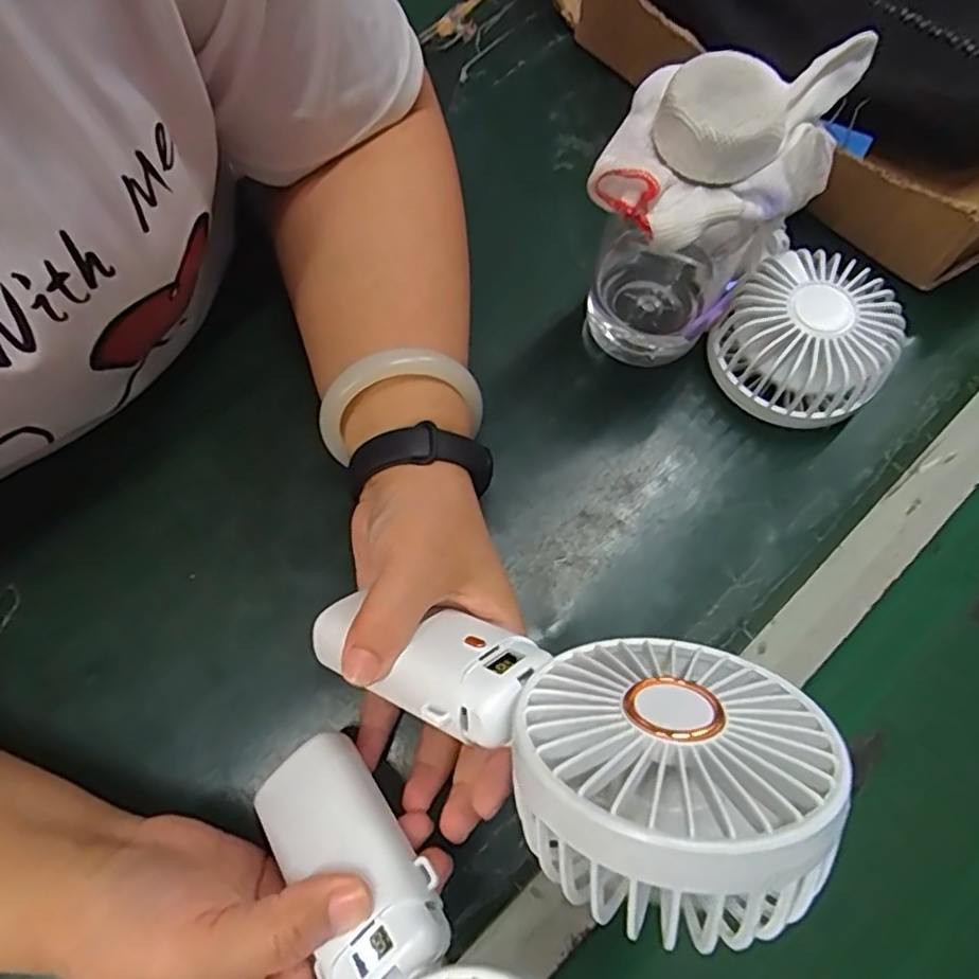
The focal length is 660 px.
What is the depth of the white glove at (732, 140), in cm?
25.0
